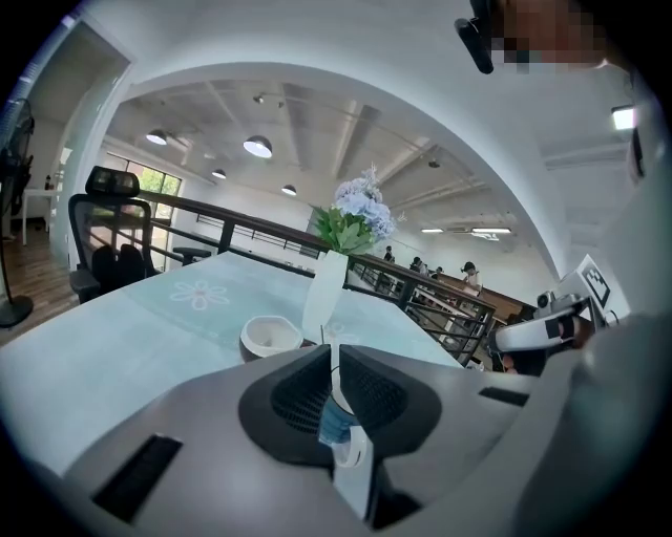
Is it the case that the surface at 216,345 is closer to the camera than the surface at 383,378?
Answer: No
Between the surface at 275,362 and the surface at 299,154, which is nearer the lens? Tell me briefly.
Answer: The surface at 275,362 is nearer the lens.
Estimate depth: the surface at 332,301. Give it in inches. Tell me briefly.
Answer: 15.0 inches, roughly.
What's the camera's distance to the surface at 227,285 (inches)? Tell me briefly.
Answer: Maybe 17.4 inches.
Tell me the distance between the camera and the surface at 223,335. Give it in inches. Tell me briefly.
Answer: The depth is 10.2 inches.
